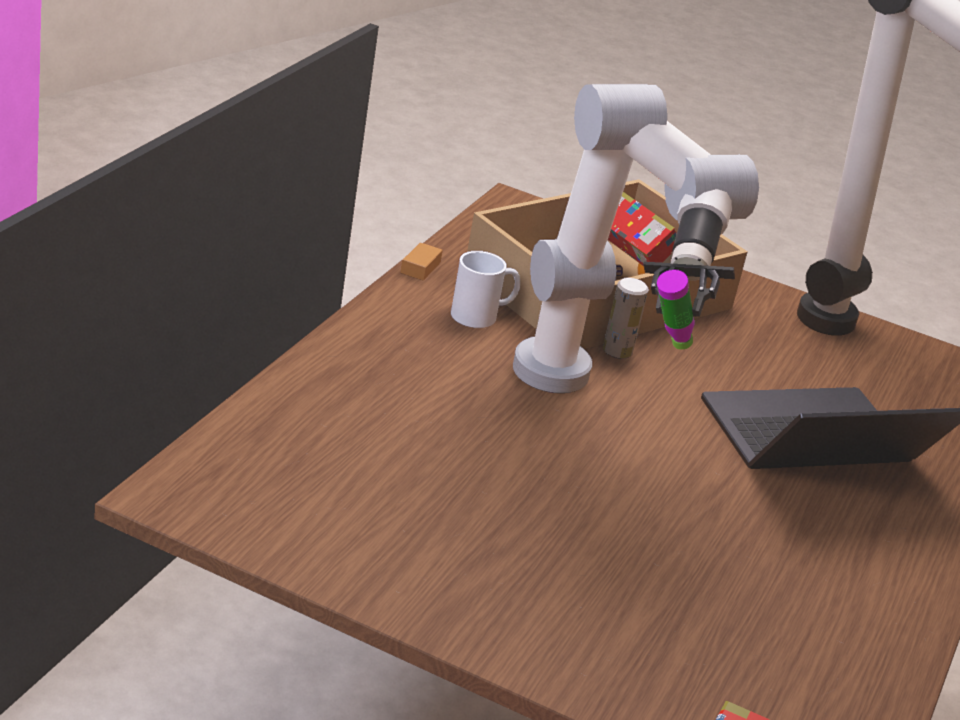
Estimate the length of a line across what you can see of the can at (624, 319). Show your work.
True size ≈ 14.0 cm
Opposite edges: (616, 357), (634, 279)
Size in pixels = √((634 - 616)² + (357 - 279)²) = 80 px
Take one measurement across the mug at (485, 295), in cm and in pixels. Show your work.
True size ≈ 12.9 cm
Opposite edges: (480, 327), (493, 254)
Size in pixels = √((493 - 480)² + (327 - 254)²) = 74 px
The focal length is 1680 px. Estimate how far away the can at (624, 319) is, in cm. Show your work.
Depth = focal length × true size / size in pixels = 1680 × 14.0 / 80 = 294.0 cm
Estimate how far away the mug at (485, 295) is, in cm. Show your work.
Depth = focal length × true size / size in pixels = 1680 × 12.9 / 74 = 292.9 cm
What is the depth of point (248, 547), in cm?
228.9
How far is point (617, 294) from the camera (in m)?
2.82
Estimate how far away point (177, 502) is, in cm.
234.7
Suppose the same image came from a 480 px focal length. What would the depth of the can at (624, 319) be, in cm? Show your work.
Depth = focal length × true size / size in pixels = 480 × 14.0 / 80 = 84.0 cm
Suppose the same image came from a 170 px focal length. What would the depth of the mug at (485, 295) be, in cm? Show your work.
Depth = focal length × true size / size in pixels = 170 × 12.9 / 74 = 29.6 cm
